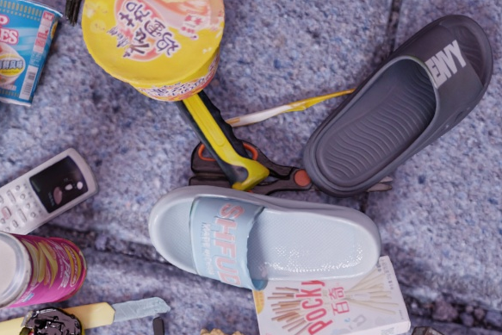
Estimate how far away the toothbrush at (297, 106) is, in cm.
89.5
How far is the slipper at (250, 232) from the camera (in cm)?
82.2
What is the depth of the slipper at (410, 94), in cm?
85.7
